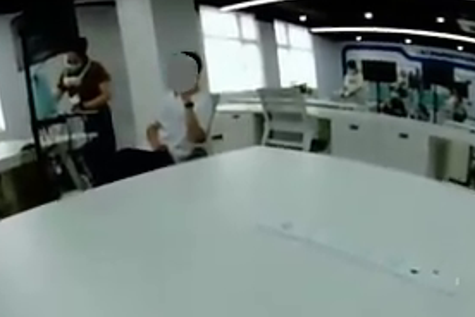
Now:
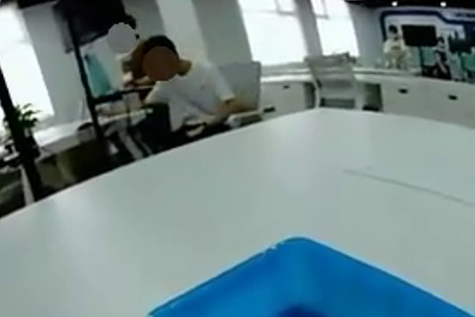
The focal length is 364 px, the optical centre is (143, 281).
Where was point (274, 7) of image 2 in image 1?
[237, 35]
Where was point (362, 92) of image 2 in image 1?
[312, 126]
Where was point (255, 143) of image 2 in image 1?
[180, 189]
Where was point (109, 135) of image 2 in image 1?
[52, 156]
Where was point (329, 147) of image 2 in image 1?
[252, 197]
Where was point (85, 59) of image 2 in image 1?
[33, 79]
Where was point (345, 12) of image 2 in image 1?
[307, 44]
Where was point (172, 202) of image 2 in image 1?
[76, 256]
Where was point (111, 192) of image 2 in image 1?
[25, 236]
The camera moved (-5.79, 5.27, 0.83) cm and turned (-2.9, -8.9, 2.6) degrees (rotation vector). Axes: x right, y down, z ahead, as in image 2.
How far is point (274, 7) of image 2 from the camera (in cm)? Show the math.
Same point in image 1: (237, 35)
Lens distortion: too large to triangulate
Depth ≈ 407.4 cm
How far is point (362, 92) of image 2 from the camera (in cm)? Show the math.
Same point in image 1: (312, 126)
Lens distortion: too large to triangulate
Depth ≈ 216.0 cm
